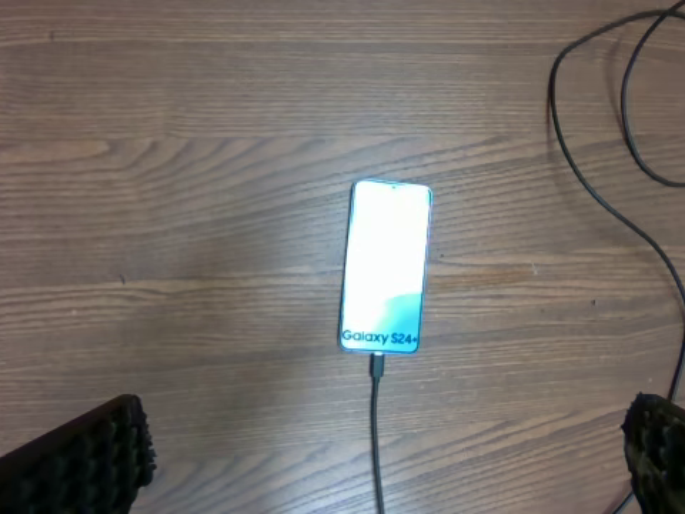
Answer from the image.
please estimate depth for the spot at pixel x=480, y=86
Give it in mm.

Close to 457 millimeters.

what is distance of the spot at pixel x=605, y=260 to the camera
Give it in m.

That's 0.467 meters.

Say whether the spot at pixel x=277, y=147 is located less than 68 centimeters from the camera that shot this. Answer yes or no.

Yes

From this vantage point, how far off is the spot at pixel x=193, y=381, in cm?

Approximately 41.6 centimeters.

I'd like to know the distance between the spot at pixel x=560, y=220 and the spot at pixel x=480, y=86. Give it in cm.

About 15.9 centimeters apart.

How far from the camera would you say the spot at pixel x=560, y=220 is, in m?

Approximately 0.462 meters.

